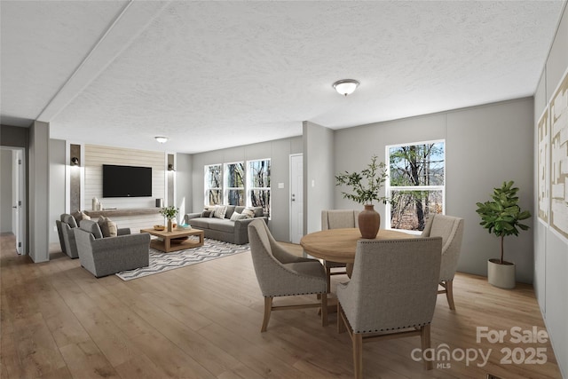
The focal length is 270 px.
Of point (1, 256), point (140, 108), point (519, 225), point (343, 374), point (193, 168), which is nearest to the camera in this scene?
point (343, 374)

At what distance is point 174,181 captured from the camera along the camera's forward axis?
825 centimetres

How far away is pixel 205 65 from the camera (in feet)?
8.32

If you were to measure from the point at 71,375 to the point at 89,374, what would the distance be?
109 millimetres

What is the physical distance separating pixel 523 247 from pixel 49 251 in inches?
295

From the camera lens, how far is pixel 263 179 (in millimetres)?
6879

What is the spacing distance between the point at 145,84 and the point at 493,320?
14.0 feet

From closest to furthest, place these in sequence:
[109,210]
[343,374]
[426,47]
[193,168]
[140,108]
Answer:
[343,374]
[426,47]
[140,108]
[109,210]
[193,168]

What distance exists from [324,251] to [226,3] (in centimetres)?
188

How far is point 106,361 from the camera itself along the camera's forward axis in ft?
6.26

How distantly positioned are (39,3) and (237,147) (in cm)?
564

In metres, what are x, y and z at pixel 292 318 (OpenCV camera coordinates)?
(0.08, 1.24, 2.56)

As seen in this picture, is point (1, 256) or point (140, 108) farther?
point (1, 256)

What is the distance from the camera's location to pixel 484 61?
2.49m

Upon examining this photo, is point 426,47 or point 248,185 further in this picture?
point 248,185

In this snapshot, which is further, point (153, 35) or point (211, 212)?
point (211, 212)

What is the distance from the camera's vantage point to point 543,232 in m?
2.55

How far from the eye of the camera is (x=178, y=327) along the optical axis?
237 centimetres

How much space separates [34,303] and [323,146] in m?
4.51

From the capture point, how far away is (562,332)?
1824mm

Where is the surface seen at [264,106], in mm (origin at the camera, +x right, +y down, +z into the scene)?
(-285, -1190, 3799)

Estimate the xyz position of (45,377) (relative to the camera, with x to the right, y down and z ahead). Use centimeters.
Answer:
(-157, 124, 176)

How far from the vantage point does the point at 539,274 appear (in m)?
2.86
